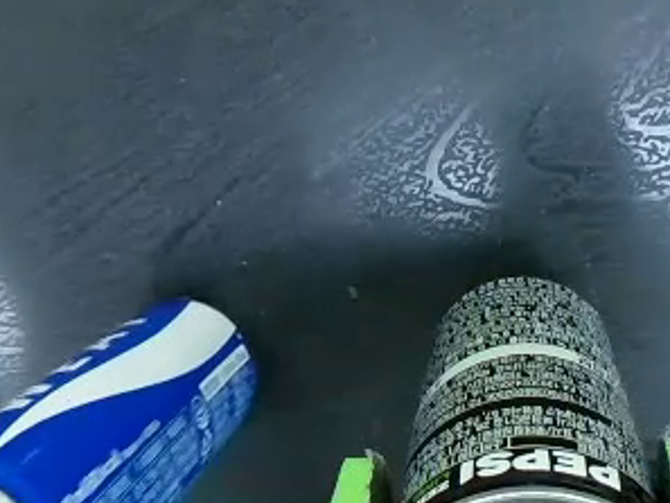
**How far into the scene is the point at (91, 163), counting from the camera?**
0.276 meters

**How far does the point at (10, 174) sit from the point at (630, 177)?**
0.215 meters

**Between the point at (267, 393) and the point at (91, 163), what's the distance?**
0.101 meters

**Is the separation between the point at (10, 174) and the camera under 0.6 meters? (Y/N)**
Y

